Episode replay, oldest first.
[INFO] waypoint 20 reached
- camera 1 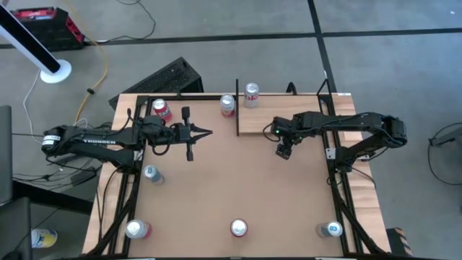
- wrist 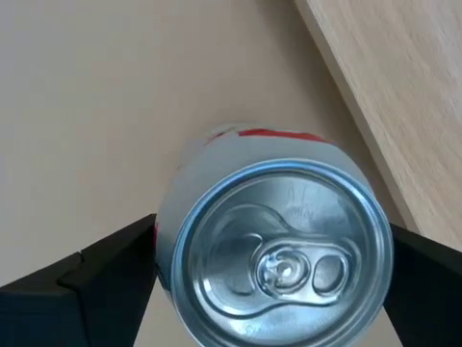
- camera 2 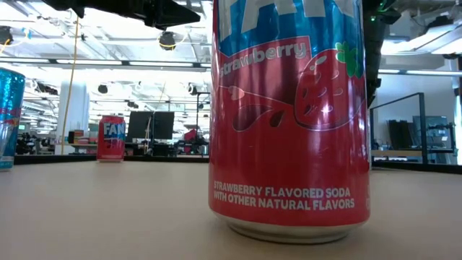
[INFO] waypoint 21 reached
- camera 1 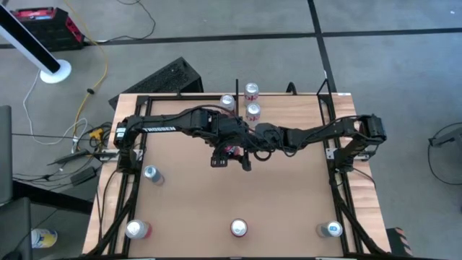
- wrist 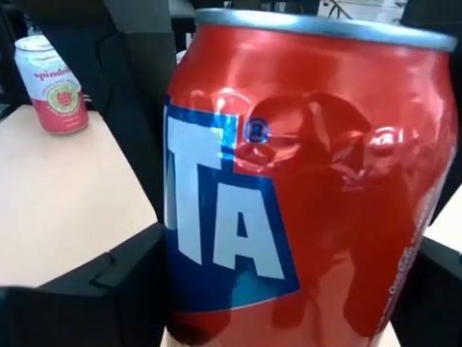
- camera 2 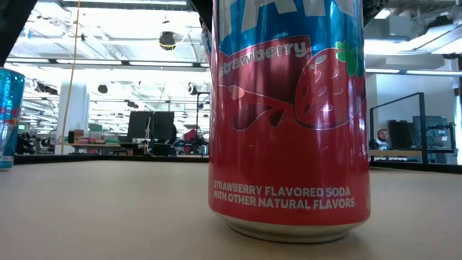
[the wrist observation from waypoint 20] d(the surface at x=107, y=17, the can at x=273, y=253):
15 cm
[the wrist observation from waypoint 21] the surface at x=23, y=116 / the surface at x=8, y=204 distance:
21 cm
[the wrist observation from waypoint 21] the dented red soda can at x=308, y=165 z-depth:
5 cm
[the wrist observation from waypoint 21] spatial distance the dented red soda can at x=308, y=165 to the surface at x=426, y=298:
5 cm
